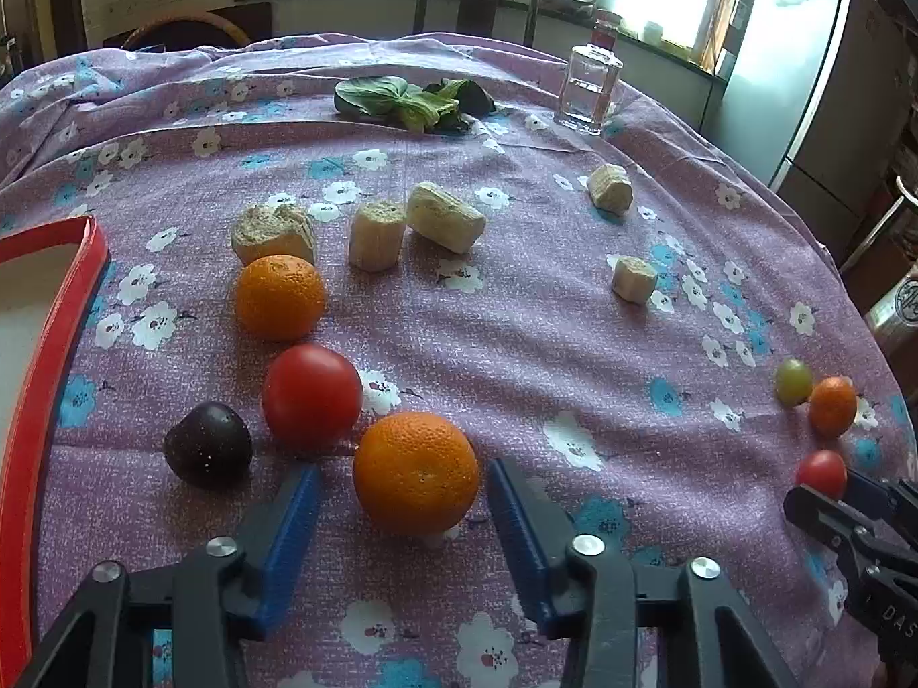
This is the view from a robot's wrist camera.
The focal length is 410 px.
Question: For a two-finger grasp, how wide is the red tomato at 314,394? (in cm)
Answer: 3.1

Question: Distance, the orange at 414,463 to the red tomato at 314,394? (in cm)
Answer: 3.8

